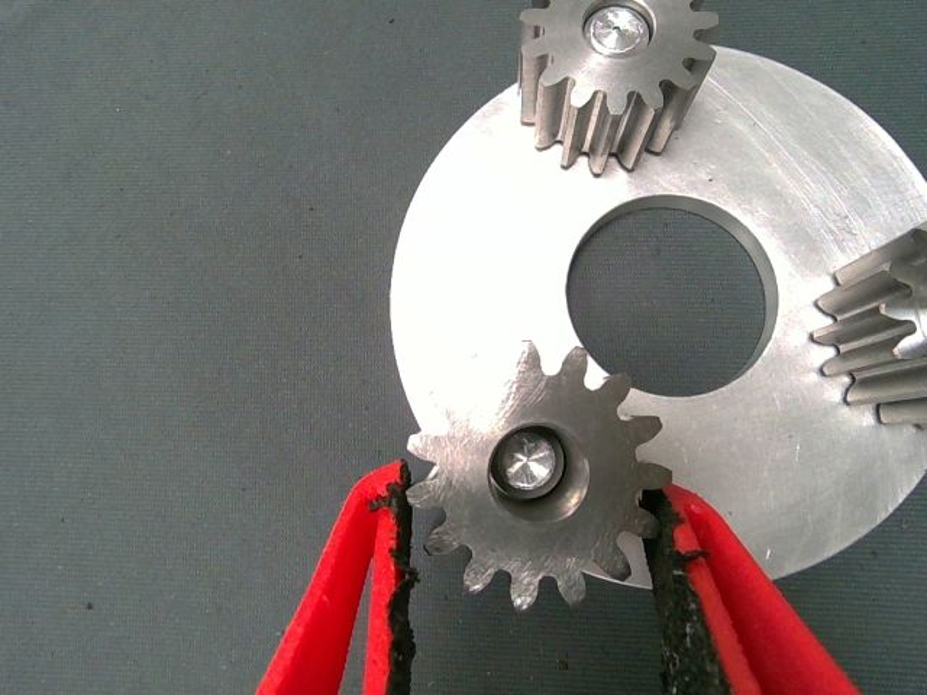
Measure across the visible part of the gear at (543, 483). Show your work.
Physical size ≈ 3.1 cm
Edge pixels: (493, 422), (621, 579)
Size in pixels = √((621 - 493)² + (579 - 422)²) = 203 px
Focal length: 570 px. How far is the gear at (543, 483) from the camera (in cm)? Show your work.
Depth = focal length · physical size / size in pixels = 570 · 3.1 / 203 = 8.7 cm
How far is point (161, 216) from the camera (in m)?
0.152
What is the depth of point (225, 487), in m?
0.138
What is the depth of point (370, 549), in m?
0.085
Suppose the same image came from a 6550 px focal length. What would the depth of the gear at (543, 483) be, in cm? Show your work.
Depth = focal length · physical size / size in pixels = 6550 · 3.1 / 203 = 100.0 cm
